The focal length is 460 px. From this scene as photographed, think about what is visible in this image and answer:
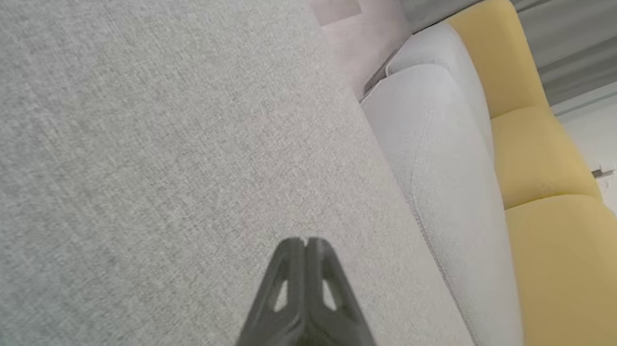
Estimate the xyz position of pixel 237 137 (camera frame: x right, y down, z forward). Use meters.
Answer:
(-0.033, -0.016, 0.211)

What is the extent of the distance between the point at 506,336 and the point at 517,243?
75.6 cm

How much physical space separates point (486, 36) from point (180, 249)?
2769mm

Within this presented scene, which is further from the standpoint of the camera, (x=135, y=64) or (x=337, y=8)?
(x=337, y=8)

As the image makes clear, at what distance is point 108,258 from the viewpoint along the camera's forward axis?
0.447 feet

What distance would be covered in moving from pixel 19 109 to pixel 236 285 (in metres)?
0.09

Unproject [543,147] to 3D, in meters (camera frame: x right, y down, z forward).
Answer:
(1.020, -0.108, 2.004)

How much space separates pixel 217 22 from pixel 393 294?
195 millimetres

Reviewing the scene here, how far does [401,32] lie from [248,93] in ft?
10.03

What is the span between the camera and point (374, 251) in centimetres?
29.5

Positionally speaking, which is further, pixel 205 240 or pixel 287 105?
pixel 287 105

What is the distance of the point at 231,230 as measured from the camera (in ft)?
0.60

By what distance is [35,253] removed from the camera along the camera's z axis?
0.393 ft

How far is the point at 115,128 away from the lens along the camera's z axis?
15.6 centimetres

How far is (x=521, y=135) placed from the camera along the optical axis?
2236mm

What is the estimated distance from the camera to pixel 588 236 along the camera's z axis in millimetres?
1317

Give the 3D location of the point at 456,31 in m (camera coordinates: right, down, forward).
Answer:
(0.837, -0.801, 2.662)

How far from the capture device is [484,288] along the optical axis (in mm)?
730

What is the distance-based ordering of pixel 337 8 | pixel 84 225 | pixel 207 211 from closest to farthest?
pixel 84 225 < pixel 207 211 < pixel 337 8

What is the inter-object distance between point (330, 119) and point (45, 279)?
0.23 metres

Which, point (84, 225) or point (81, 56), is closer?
point (84, 225)

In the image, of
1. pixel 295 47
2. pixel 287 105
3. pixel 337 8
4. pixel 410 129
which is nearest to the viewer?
pixel 287 105

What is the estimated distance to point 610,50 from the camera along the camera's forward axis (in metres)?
3.18
